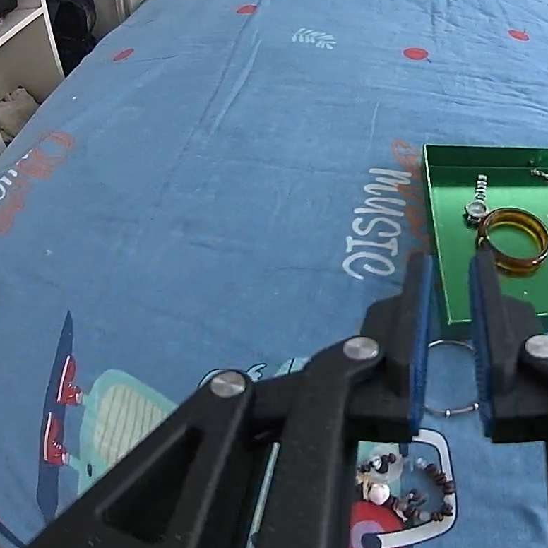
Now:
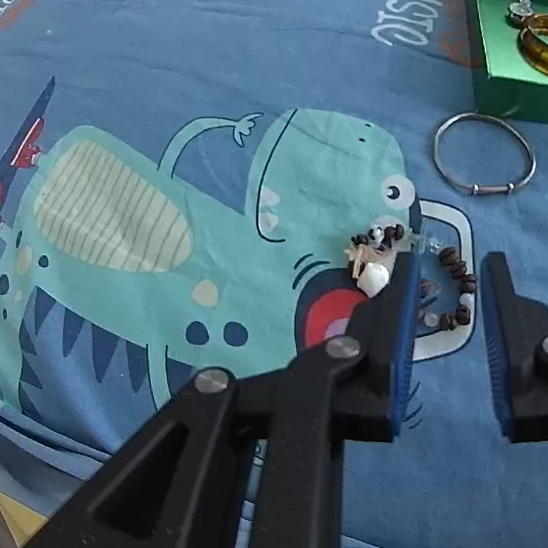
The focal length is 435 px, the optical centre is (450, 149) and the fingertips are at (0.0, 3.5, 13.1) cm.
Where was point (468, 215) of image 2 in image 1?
[444, 434]
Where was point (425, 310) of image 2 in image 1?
[418, 509]
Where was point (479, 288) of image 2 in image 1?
[458, 491]
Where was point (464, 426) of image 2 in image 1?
out of view
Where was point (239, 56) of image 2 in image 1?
[232, 303]
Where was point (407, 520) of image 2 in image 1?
out of view
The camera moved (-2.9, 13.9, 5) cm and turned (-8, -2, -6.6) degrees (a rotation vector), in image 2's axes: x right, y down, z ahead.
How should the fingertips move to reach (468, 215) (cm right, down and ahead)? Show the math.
Same point in image 1: (444, 434)
Lens distortion: too large to triangulate
Depth: about 26.4 cm
Right of the camera = (x - centre x) * depth / focal length = (468 - 450) * 26.4 / 435 = 1.1 cm
Down from the camera = (y - centre y) * depth / focal length = (215 - 149) * 26.4 / 435 = 4.0 cm
Offset = (right, down, depth) - fingertips = (1.1, 4.0, 26.4) - (0.0, 3.5, 13.1) = (1.1, 0.5, 13.3) cm
Between the fingers? no
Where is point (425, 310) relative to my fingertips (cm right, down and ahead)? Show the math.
Same point in image 1: (418, 509)
Lens distortion: too large to triangulate
Depth: about 22.1 cm
Right of the camera: about -1.3 cm
Down from the camera: about 8.6 cm
Offset = (right, down, depth) - fingertips = (-1.3, 8.6, 22.1) - (0.0, 3.5, 13.1) = (-1.3, 5.1, 9.0) cm
Between the fingers? no
